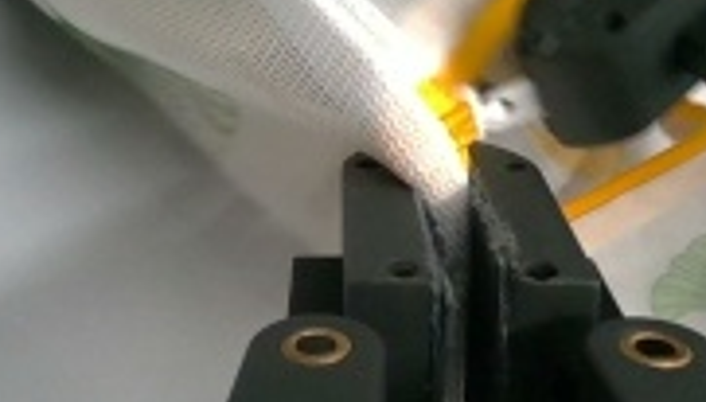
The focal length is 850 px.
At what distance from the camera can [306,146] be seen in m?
0.120

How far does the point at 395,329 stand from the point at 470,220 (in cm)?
2.2

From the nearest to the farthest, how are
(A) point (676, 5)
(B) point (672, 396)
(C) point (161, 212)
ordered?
(B) point (672, 396), (A) point (676, 5), (C) point (161, 212)

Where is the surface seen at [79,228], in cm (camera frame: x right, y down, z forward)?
(-4.6, 0.5, 14.4)

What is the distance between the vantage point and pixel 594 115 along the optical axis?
114 mm

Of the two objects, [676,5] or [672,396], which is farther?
[676,5]

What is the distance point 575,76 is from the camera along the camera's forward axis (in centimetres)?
10.2

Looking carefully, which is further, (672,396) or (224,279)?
(224,279)

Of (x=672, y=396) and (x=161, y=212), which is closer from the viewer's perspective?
(x=672, y=396)

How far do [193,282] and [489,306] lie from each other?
80 mm

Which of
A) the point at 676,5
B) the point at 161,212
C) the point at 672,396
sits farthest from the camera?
the point at 161,212

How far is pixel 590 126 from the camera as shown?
0.117 meters

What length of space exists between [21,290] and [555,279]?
8.9 cm

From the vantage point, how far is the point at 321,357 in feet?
0.230

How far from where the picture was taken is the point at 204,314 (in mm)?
151

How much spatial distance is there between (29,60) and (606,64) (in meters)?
0.105

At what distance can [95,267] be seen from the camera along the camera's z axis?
0.468ft

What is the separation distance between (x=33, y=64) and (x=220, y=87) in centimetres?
6.1

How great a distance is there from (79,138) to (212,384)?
0.163 ft

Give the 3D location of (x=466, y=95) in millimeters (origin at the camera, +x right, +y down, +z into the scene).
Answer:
(17, -16, 130)

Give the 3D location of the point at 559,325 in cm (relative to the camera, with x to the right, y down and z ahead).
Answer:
(1.9, 1.1, 7.8)

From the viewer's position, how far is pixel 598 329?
0.075m

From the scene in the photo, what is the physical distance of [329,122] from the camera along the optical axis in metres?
0.105
